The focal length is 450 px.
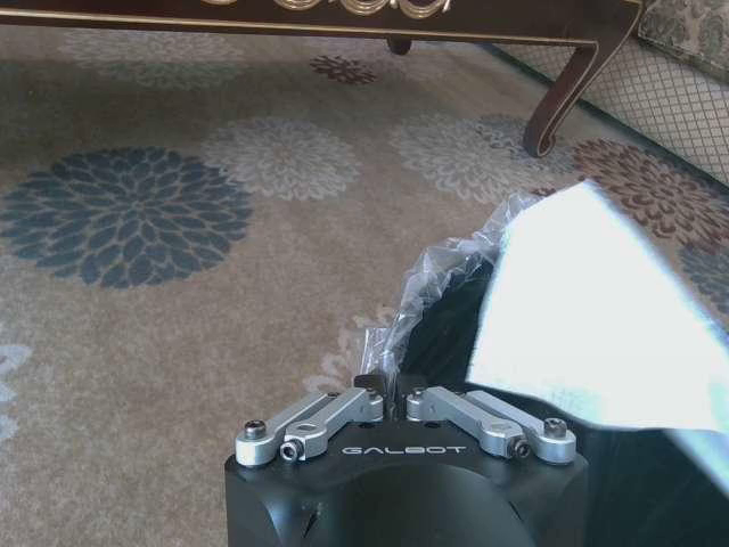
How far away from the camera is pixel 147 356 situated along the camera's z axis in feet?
1.866

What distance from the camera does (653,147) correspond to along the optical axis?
1531 millimetres

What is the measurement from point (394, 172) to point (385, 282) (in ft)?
1.173

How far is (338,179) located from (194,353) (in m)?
0.505

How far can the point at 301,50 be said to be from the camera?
142.5 cm

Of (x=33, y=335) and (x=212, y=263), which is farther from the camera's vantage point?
(x=212, y=263)

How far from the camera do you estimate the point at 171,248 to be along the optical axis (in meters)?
0.707

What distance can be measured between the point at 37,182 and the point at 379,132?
740 mm

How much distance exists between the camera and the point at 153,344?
22.93 inches

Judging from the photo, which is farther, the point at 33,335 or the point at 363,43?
the point at 363,43

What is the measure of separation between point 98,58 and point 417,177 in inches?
32.64

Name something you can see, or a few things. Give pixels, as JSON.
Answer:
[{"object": "bag", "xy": [450, 268]}]

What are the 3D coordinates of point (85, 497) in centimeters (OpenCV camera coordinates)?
(-28.2, 21.9, 44.7)

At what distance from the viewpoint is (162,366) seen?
564 millimetres

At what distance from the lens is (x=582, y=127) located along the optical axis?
4.986 feet

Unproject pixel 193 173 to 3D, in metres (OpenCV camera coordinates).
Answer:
(-0.331, -0.201, 0.853)

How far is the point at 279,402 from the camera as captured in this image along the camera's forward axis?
1.853 feet

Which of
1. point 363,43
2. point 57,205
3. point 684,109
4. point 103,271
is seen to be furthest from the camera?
point 363,43
